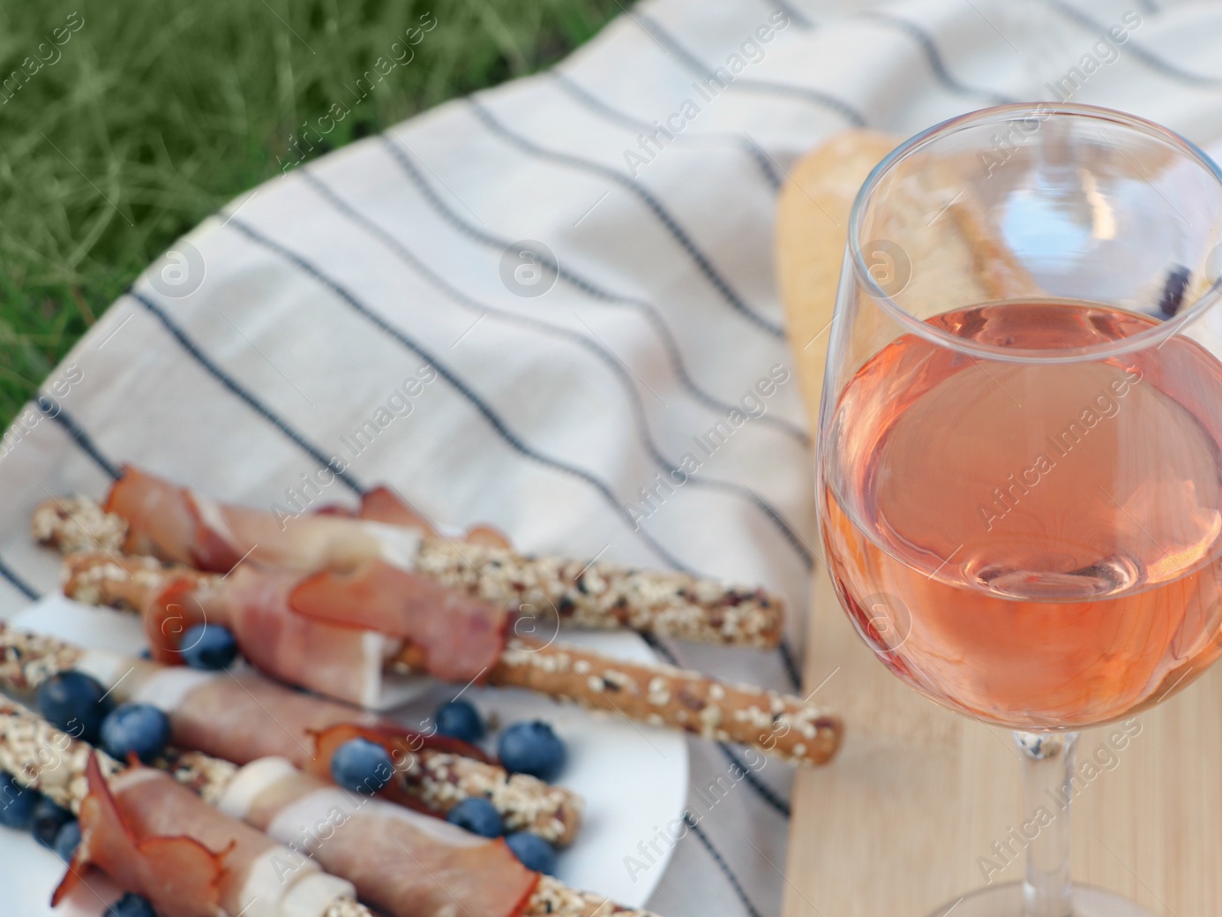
Query: need distance the glass bowl rim at pixel (1045, 354) to the seeded breadstick at pixel (555, 672)
Result: 17.7 centimetres
Query: In terms of depth, which comes first from the camera: the seeded breadstick at pixel (555, 672) or the glass bowl rim?
Result: The glass bowl rim
Query: The seeded breadstick at pixel (555, 672), length end to end?
Result: 17.6 centimetres
Query: Width across the seeded breadstick at pixel (555, 672), please.
Result: 1.0 centimetres
Query: distance camera the slice of ham at pixel (279, 723)
Result: 46.6 centimetres
